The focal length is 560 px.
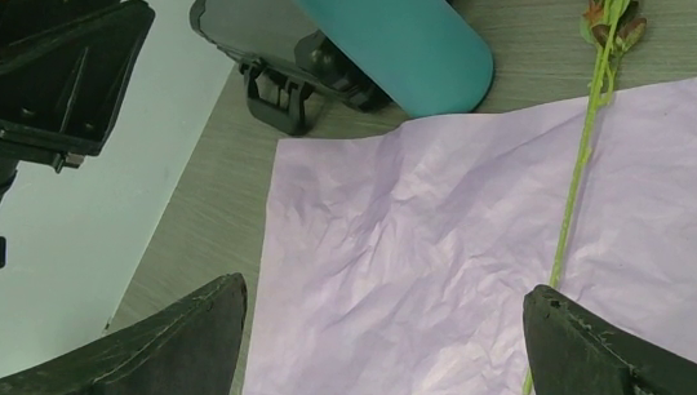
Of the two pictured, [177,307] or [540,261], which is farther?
[540,261]

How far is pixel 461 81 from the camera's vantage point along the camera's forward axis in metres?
0.50

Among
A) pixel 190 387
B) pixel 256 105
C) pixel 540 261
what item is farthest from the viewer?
pixel 256 105

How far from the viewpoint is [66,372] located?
8.5 cm

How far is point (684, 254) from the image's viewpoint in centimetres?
35.2

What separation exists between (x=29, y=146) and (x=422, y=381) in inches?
12.60

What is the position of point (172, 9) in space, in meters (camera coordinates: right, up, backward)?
(-0.259, 0.278, -0.867)

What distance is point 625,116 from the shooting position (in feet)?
1.39

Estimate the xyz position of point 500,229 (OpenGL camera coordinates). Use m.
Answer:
(0.126, -0.026, -0.452)

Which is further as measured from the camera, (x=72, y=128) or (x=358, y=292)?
(x=358, y=292)

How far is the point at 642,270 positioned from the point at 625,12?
8.92 inches

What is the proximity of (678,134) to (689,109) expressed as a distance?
0.02 meters

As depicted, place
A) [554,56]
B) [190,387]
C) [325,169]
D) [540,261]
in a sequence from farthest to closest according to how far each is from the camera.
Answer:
1. [325,169]
2. [554,56]
3. [540,261]
4. [190,387]

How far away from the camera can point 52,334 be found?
84.6 centimetres

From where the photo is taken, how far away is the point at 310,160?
0.62 meters

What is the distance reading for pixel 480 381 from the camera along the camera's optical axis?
412 millimetres

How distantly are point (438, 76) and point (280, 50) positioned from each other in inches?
7.63

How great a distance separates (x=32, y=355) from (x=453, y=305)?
2.227 feet

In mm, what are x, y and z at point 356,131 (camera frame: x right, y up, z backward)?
(11, 73, -627)

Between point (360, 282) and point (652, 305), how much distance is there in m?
0.26

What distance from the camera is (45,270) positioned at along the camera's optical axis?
0.82m

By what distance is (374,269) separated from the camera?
525 millimetres

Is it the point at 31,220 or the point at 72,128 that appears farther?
the point at 31,220
